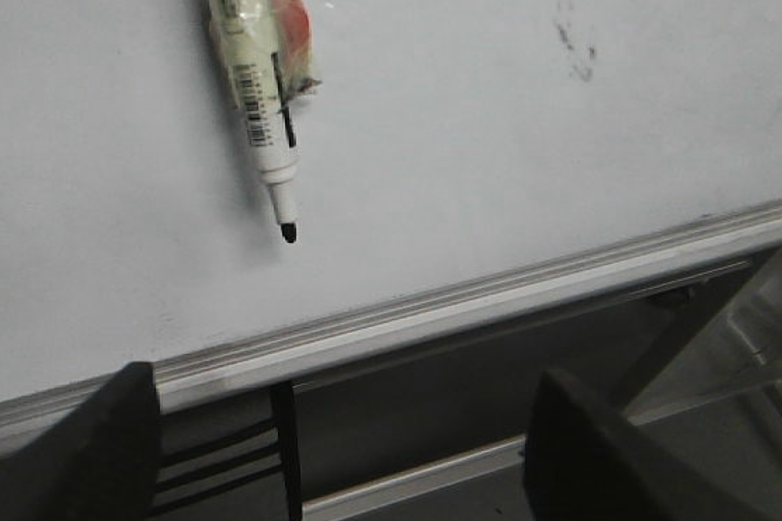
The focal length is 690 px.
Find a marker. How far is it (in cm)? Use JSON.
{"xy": [242, 20], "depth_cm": 18.5}
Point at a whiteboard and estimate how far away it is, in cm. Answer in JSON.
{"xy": [558, 83], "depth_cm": 24.5}
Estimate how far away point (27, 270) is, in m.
0.215
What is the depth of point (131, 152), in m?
0.212
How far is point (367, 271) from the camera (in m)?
0.250
